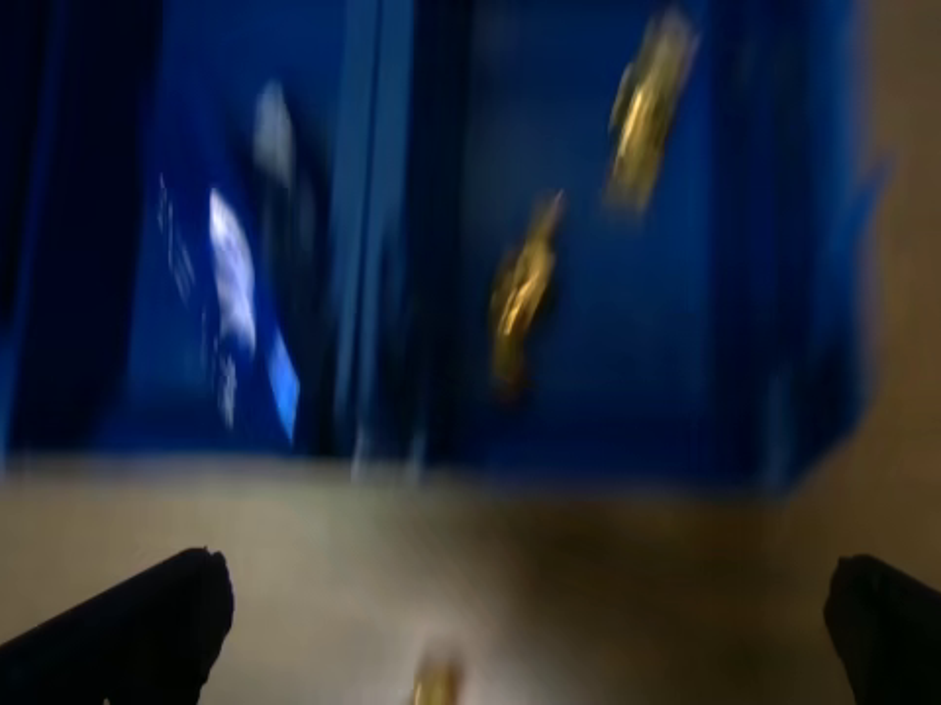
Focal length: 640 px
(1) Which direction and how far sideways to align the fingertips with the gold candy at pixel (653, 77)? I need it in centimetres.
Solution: 3.7 to the right
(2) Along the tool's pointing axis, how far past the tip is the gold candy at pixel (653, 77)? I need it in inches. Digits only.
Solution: 6.4
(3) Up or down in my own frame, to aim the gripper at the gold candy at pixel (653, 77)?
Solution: up
